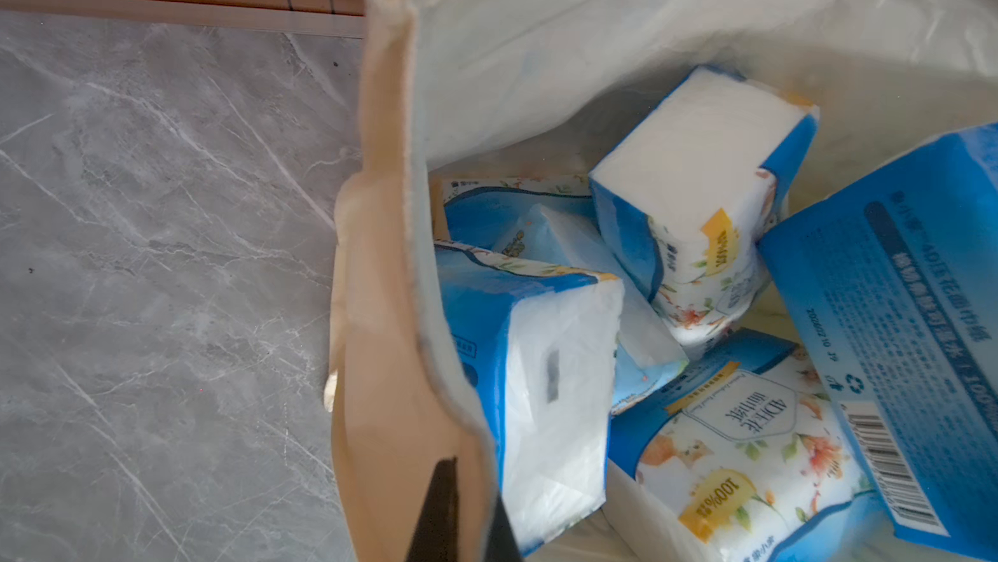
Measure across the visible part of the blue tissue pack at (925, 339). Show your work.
Physical span ≈ 14.6 cm
Opposite edges: (925, 146), (925, 545)
Span in the image = 545 − 146 = 399 px
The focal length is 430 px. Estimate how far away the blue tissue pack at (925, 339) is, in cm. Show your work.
Depth = focal length × physical span ÷ span in the image = 430 × 14.6 ÷ 399 = 15.7 cm
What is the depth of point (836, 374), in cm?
17.4
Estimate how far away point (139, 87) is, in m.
0.343
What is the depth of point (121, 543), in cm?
28.5
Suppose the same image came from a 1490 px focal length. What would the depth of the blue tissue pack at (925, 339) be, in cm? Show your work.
Depth = focal length × physical span ÷ span in the image = 1490 × 14.6 ÷ 399 = 54.5 cm
